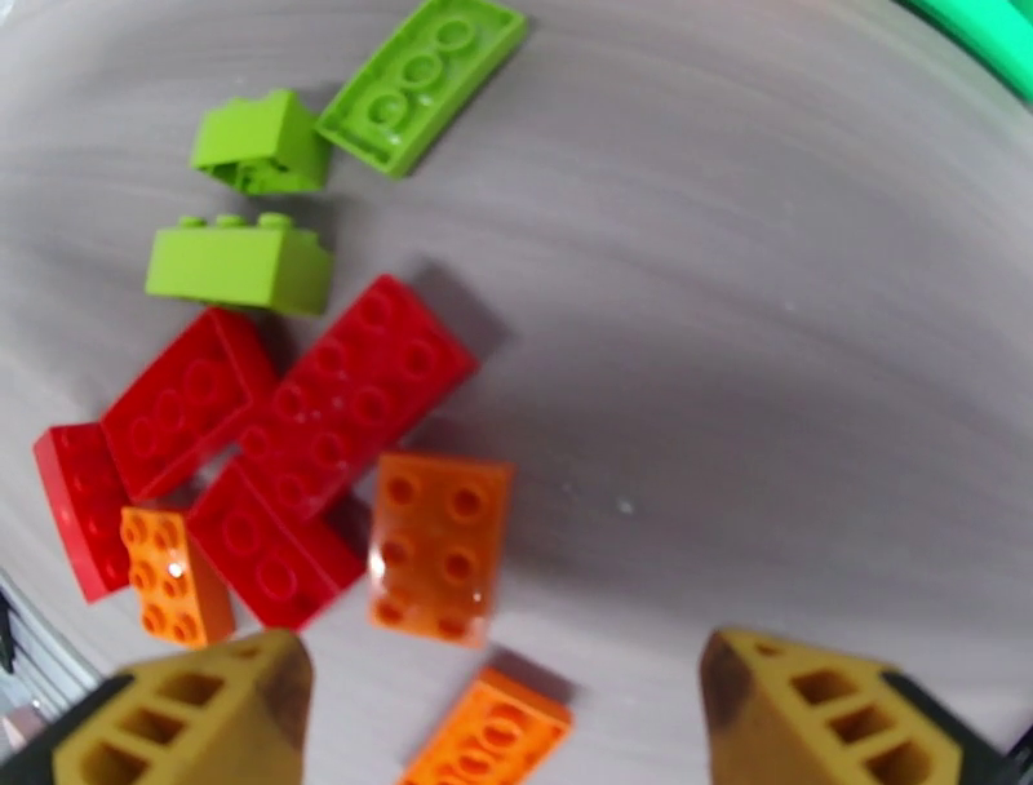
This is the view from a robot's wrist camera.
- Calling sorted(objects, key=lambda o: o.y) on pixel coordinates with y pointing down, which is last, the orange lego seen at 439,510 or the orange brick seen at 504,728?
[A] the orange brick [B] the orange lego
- A
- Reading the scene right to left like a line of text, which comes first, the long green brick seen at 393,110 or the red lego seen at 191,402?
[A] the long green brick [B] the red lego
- A
